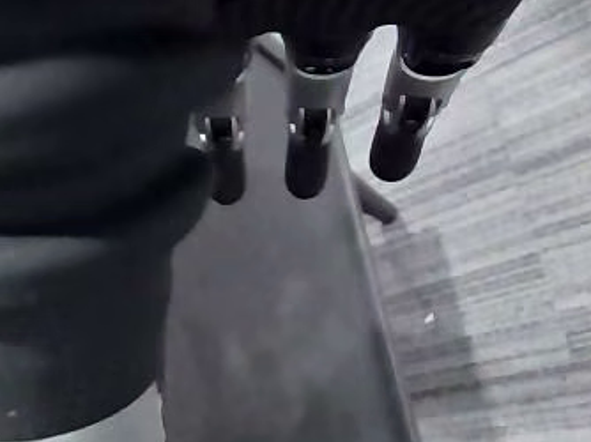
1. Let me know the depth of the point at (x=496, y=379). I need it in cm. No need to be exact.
61
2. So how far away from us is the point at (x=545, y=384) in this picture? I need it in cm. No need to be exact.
59
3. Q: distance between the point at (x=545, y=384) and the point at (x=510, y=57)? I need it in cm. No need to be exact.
37
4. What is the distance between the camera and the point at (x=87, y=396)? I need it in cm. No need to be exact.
6
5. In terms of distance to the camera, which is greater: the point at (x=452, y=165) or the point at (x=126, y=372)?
point at (x=452, y=165)
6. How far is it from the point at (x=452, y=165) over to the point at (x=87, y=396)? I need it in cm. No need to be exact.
66
